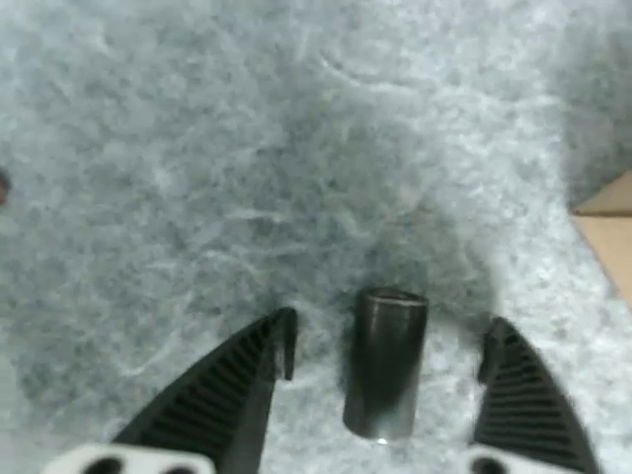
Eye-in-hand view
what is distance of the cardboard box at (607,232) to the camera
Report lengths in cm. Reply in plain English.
That's 10.3 cm.
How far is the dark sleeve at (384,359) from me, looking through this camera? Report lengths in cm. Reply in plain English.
Somewhere near 9.9 cm.
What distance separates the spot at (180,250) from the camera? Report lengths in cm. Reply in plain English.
Somewhere near 10.4 cm.
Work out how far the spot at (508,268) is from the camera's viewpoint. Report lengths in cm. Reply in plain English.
Maybe 10.9 cm.
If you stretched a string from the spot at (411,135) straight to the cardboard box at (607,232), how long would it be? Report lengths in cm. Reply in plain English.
Estimated: 5.0 cm.
